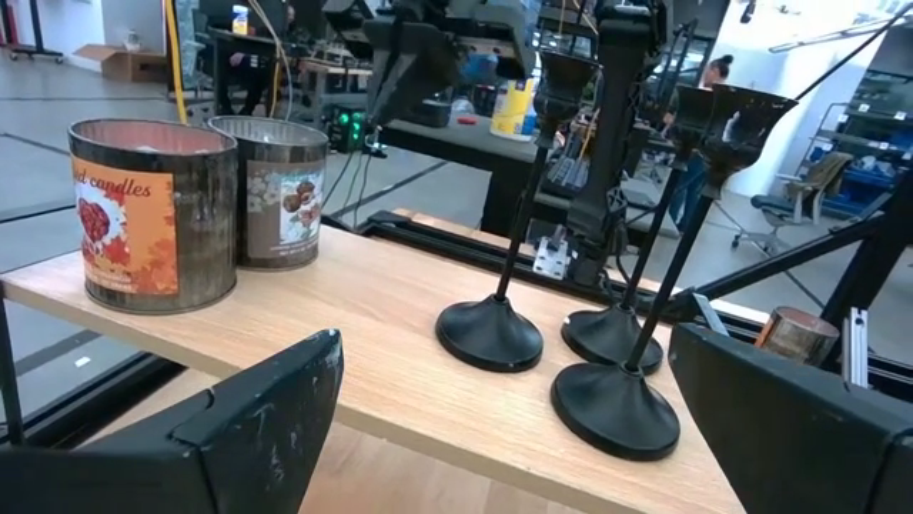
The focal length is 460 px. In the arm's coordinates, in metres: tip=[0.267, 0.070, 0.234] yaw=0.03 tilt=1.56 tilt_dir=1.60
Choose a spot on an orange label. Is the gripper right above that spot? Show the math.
Orange label: at (124, 204)
Where the gripper would land: below the image
Gap right in the image ≈ -0.168 m
Gap up in the image ≈ 0.117 m
Image right, in the arm's axes = (cos(yaw), sin(yaw)) = (cos(0.03), sin(0.03)) = (1.000, 0.030)
Image up, in the arm's axes = (-sin(yaw), cos(yaw)) = (-0.030, 1.000)
Move = gap right * image right + gap up * image up = -0.168 * (1.000, 0.030) + 0.117 * (-0.030, 1.000) = (-0.172, 0.112) m
New position = tip + move = (0.267, 0.070) + (-0.172, 0.112) = (0.095, 0.182) m
Distance to move = sqrt((-0.172)^2 + 0.112^2) = 0.205 m
Lined up (within 0.02 m)? 0.205 >= 0.02, so no
